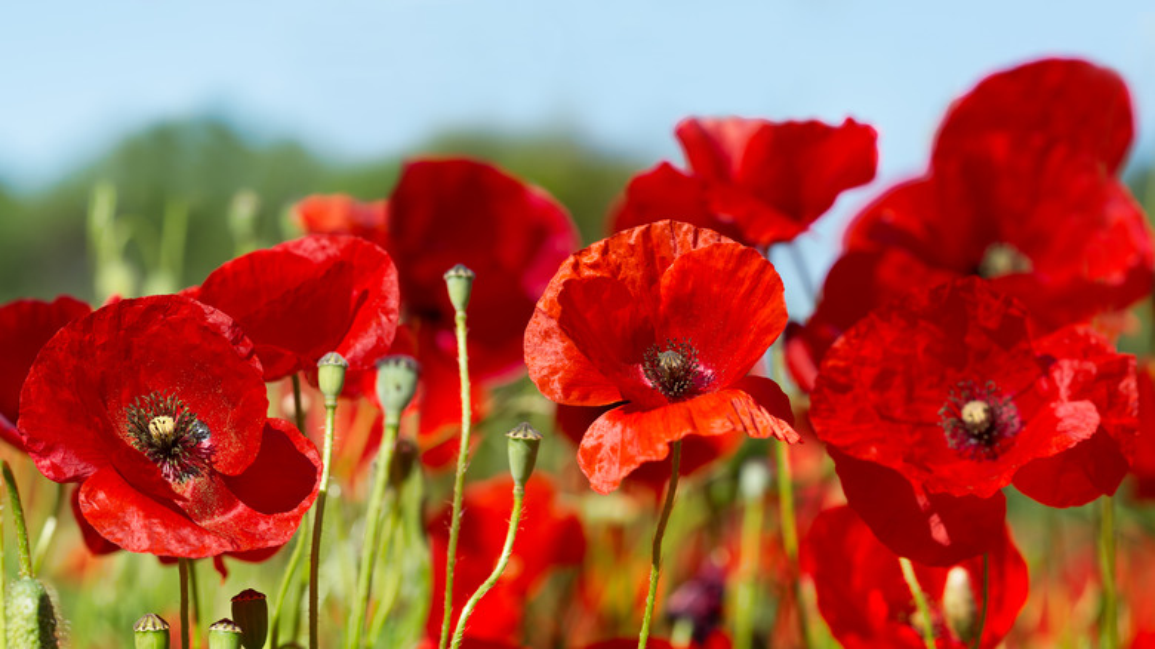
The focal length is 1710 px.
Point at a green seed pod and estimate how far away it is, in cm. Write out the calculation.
Location: (396, 385)
Endpoints: (390, 423), (402, 356)
Apparent size = sqrt((402 - 390)**2 + (423 - 356)**2) = 68 px
True size ~ 1.4 cm
Depth = focal length * true size / apparent size = 1710 * 1.4 / 68 = 35.2 cm
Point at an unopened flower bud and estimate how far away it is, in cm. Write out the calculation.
Location: (960, 605)
Endpoints: (955, 566), (966, 643)
Apparent size = sqrt((966 - 955)**2 + (643 - 566)**2) = 78 px
True size ~ 1.8 cm
Depth = focal length * true size / apparent size = 1710 * 1.8 / 78 = 39.5 cm
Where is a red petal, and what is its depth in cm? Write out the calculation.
Location: (667, 427)
Endpoints: (578, 455), (787, 423)
Apparent size = sqrt((787 - 578)**2 + (455 - 423)**2) = 211 px
True size ~ 4.4 cm
Depth = focal length * true size / apparent size = 1710 * 4.4 / 211 = 35.7 cm
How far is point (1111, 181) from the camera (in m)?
0.505
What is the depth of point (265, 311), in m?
0.389
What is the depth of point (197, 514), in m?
0.360
